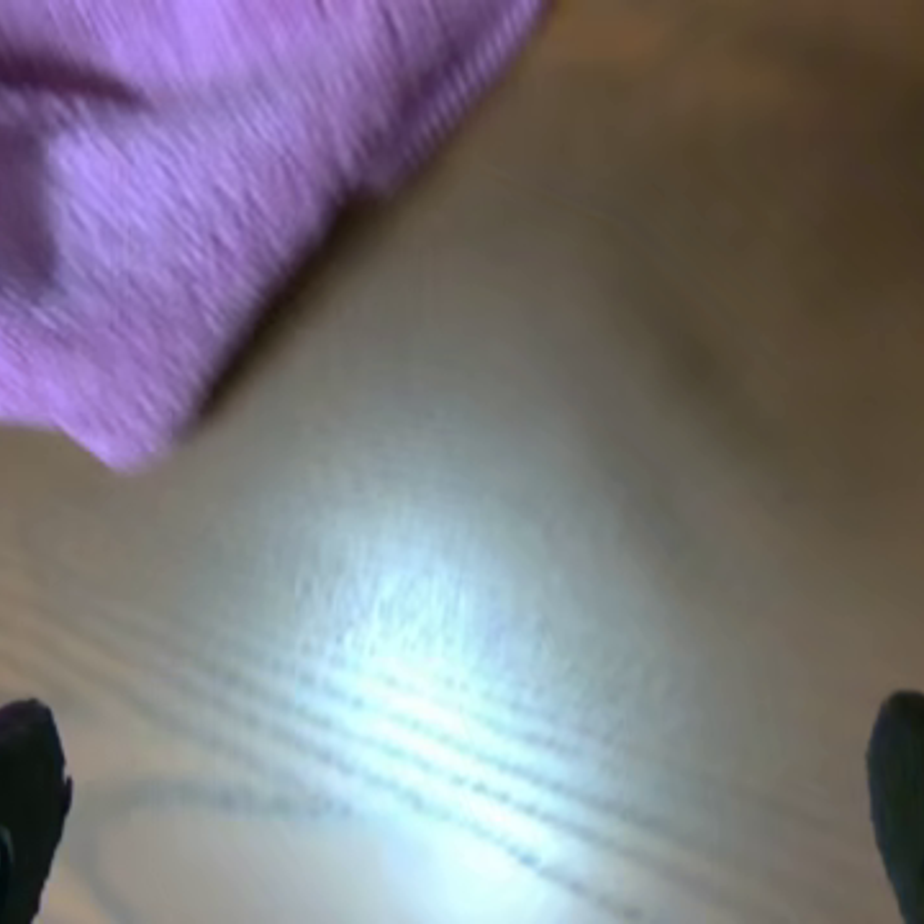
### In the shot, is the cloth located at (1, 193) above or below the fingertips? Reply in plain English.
The cloth located at (1, 193) appears above the fingertips in the shot.

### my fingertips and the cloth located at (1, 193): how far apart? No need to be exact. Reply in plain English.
Straight-line range from the fingertips to the cloth located at (1, 193): 0.18 metres.

